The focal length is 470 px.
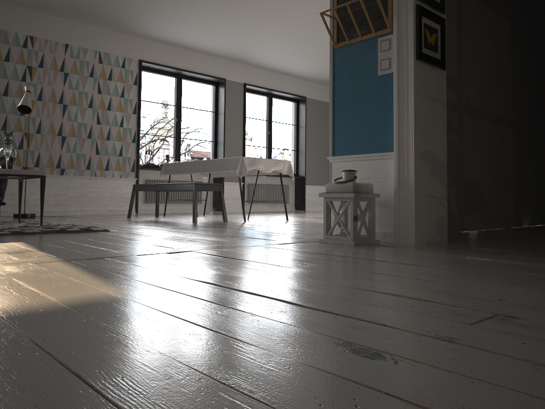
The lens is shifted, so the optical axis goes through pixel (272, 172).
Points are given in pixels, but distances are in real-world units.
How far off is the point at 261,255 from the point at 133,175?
600 centimetres

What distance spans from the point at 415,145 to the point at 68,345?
249 centimetres

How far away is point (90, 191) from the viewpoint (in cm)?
741

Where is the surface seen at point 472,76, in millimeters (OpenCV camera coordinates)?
(1927, -919, 4539)

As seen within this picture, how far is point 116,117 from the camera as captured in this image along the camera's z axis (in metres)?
7.74

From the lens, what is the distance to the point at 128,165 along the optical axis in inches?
309

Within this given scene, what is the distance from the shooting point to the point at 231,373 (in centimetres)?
76

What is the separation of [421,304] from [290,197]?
9.53 metres

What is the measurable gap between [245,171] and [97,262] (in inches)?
142

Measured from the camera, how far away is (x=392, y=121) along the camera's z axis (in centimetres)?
311

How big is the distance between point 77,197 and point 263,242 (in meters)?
5.14

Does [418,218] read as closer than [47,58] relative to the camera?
Yes

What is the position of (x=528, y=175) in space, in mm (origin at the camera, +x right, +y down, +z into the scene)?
(2969, 37, 5455)

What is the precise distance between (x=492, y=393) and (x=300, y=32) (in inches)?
295

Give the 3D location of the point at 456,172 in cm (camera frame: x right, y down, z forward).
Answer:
(166, 0, 425)

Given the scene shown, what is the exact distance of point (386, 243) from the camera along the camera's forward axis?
10.1 feet

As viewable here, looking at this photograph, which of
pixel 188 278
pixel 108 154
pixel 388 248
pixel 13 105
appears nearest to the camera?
pixel 188 278

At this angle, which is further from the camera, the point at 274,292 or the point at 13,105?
the point at 13,105

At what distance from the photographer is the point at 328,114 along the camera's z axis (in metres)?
11.4

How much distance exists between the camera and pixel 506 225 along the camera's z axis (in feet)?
16.3

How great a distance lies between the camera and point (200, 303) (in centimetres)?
127

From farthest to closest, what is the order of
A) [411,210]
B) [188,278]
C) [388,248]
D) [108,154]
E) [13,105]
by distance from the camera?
[108,154], [13,105], [411,210], [388,248], [188,278]

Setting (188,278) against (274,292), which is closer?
(274,292)
